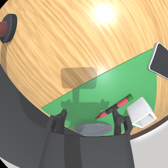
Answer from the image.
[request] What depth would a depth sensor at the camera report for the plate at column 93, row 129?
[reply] Roughly 11.9 in.
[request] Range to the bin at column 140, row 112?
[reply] 6.0 in from the camera.
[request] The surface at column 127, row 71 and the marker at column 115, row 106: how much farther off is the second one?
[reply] Around 1.8 in, I think.
